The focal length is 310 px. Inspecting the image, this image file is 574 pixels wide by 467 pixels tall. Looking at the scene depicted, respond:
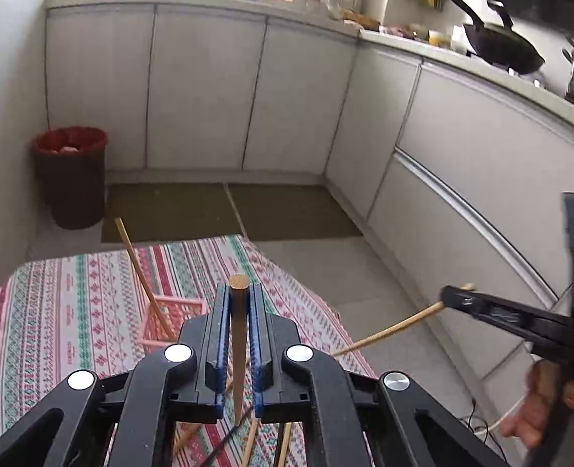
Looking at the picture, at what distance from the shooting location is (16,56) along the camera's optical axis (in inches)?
19.82

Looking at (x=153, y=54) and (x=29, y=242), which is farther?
(x=153, y=54)

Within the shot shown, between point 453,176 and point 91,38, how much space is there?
122.7 centimetres

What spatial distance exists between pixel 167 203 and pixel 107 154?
1.026 feet

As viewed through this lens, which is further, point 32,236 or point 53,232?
point 53,232

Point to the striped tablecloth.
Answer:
(64, 301)

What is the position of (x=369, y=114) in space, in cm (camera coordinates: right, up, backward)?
(33.0, 44.9, -111.7)

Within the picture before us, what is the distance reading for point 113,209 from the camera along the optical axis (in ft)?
3.34

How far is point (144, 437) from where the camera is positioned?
0.157 ft

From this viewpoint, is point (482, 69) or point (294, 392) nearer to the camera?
point (294, 392)

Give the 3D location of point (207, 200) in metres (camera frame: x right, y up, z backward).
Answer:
(-0.316, 0.129, -1.209)

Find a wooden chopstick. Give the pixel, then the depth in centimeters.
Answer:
[239,341], 12.8 centimeters

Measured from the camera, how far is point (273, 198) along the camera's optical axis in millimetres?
1347

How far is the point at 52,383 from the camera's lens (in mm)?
301

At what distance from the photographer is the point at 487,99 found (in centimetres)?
64.2

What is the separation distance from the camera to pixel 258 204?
1288 millimetres

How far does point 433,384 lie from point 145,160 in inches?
50.18

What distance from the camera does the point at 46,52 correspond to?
69.5 cm

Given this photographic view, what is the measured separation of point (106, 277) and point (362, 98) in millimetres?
1094
